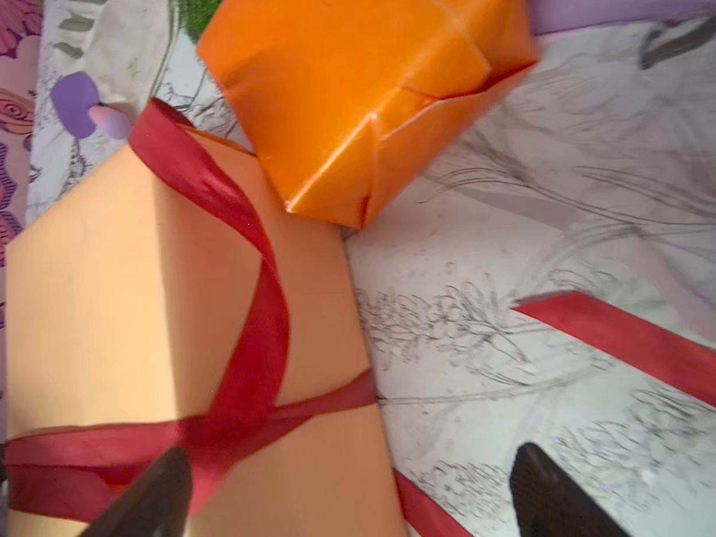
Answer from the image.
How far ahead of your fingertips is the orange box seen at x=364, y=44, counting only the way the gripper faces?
Around 13cm to go.
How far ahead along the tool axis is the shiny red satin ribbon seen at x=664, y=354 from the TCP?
Approximately 7cm.
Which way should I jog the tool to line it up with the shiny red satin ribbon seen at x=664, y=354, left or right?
That's right.
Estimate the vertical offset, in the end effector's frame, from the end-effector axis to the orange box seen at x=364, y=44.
Move 9cm up.
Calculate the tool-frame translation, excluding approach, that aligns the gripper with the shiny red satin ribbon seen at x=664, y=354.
It's 14cm to the right and 3cm down.
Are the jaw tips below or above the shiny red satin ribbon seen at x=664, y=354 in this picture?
In the picture, the jaw tips are below the shiny red satin ribbon seen at x=664, y=354.
